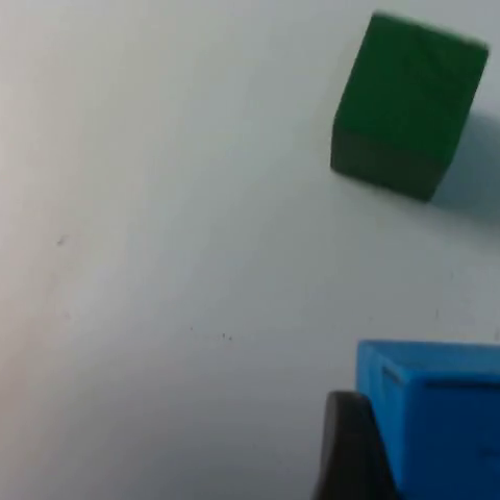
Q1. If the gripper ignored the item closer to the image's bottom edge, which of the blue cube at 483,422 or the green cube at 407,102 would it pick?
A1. the green cube

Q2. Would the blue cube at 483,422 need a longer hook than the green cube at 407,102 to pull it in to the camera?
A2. no

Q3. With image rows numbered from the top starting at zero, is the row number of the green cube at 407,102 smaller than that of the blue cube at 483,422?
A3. yes

